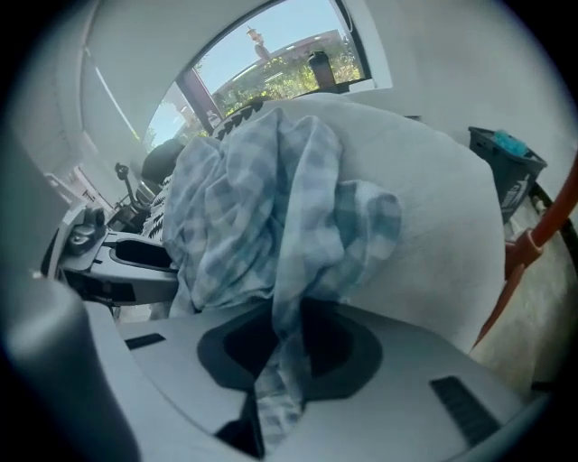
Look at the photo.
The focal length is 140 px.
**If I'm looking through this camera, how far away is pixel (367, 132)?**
7.4cm.

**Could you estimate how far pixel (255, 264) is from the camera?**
9.8cm.

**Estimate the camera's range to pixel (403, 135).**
6.2cm.

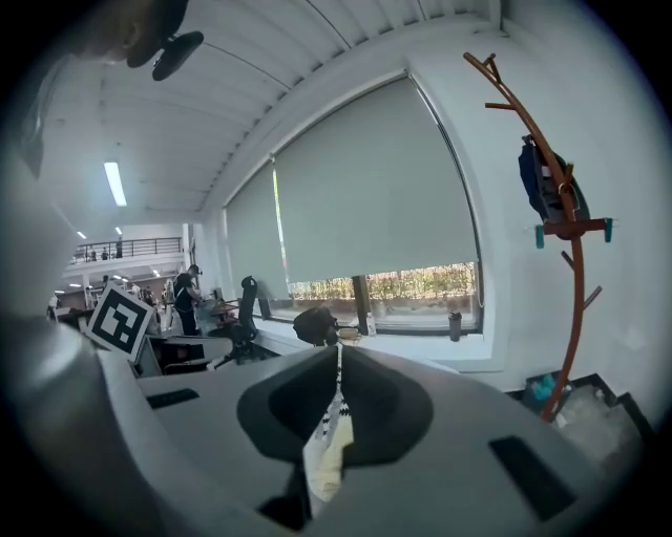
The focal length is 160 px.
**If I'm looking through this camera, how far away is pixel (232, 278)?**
262.2cm.

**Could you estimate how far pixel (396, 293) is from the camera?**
125.6cm.

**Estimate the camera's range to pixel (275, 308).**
230.4cm.

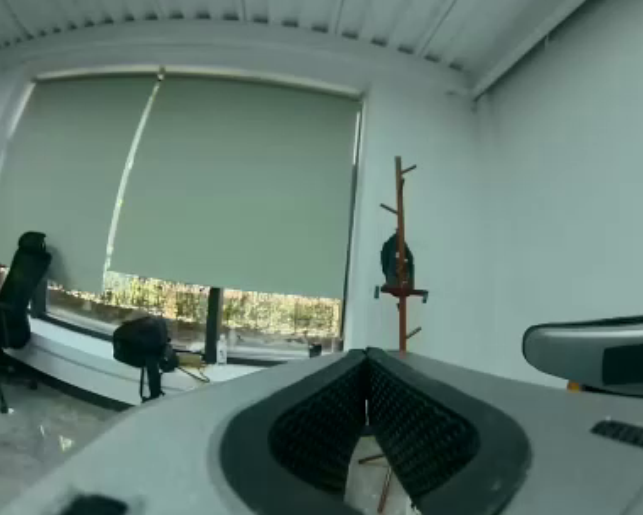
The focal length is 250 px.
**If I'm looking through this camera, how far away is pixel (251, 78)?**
176.1cm.

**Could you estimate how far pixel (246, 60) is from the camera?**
163.1cm.

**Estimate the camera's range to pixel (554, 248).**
111.8cm.

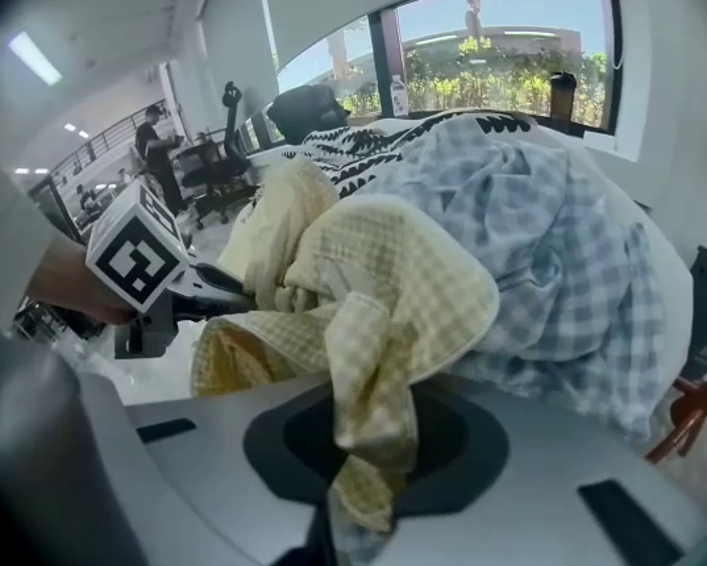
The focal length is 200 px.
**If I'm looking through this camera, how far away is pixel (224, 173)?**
157.9cm.

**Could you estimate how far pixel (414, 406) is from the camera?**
7.9cm.

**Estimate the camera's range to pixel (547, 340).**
9.1cm.

